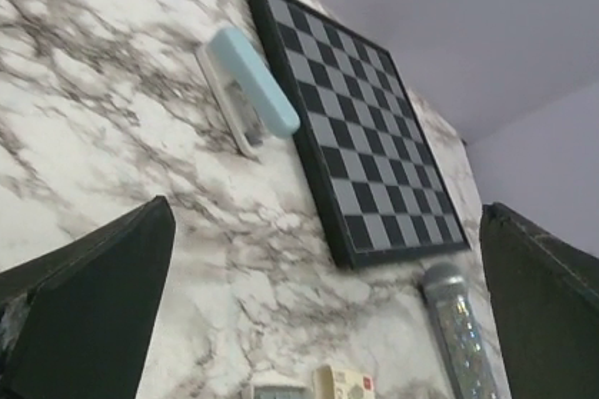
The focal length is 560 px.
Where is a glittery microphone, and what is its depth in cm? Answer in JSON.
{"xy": [445, 289], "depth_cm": 59.2}
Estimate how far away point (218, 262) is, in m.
0.381
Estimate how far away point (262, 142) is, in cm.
47.1
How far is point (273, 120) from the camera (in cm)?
44.0
